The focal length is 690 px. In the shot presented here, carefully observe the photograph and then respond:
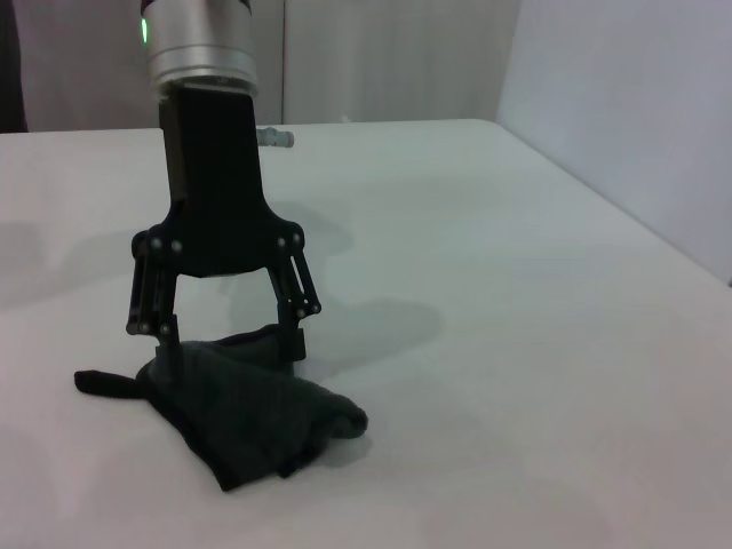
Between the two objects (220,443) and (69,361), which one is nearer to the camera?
(220,443)

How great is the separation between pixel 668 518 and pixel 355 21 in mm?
1345

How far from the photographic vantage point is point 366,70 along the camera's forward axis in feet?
4.882

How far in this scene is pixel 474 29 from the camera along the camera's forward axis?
112.0cm

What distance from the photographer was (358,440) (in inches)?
14.73

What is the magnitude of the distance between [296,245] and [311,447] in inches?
4.05

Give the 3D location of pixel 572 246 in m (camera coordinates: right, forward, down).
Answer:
(0.171, 0.596, -0.026)

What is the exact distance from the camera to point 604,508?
0.358 metres

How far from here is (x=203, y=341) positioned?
43.2 cm

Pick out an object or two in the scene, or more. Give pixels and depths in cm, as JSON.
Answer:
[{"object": "rag", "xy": [235, 407], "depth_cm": 35.7}]

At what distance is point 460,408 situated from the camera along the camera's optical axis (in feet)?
1.334

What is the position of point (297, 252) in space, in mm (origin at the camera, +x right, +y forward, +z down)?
(-39, 360, -13)

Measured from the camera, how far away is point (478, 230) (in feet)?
1.972

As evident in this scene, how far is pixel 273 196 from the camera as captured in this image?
0.606 metres

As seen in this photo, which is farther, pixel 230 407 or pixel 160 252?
pixel 230 407

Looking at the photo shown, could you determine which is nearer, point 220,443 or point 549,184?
point 220,443

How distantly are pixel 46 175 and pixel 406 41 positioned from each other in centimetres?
88.6

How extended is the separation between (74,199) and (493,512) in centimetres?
40.8
